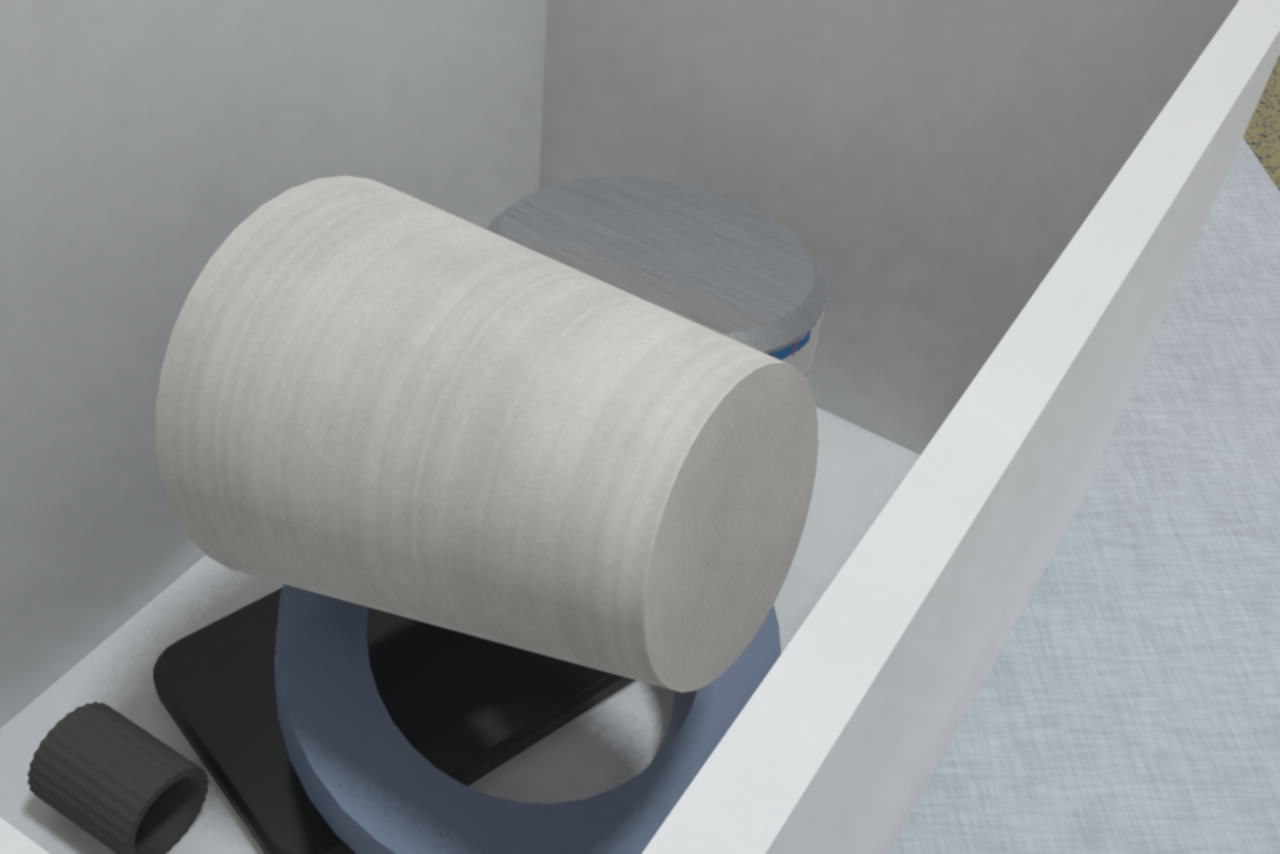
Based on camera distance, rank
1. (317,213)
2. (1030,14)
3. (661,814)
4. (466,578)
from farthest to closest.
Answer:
(1030,14)
(661,814)
(317,213)
(466,578)

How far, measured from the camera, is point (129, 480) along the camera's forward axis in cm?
33.2

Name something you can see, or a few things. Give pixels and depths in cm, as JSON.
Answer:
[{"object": "cap", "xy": [117, 781], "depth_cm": 29.7}]

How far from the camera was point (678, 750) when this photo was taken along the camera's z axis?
30.7 centimetres

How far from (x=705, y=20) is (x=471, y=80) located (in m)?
0.066

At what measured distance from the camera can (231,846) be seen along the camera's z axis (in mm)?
314

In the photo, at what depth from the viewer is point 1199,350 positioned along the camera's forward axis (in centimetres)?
47.8

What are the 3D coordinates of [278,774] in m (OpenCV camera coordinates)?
(-0.082, 0.079, 0.319)

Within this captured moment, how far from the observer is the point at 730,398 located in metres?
0.223

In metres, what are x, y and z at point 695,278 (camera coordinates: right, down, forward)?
(0.013, -0.035, 0.329)

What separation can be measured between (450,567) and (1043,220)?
19.8 cm

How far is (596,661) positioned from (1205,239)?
382mm

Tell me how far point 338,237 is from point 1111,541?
25.7 cm

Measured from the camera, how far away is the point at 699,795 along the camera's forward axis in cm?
14.3

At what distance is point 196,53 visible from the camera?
0.958ft

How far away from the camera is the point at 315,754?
0.945 ft

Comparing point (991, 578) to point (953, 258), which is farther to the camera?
point (953, 258)

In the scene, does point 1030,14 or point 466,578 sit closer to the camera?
point 466,578
